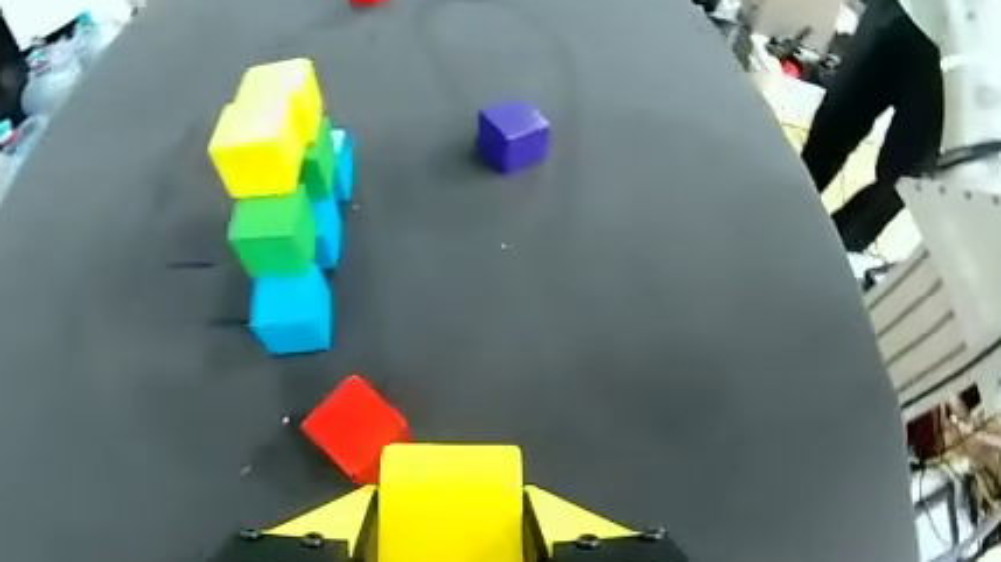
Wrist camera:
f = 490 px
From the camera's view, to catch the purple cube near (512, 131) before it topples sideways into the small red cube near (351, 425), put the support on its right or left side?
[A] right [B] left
[B] left
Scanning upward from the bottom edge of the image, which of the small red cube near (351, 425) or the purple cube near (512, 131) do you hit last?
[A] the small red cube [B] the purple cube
[B] the purple cube
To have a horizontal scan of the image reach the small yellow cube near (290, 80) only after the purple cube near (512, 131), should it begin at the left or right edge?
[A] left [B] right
[B] right
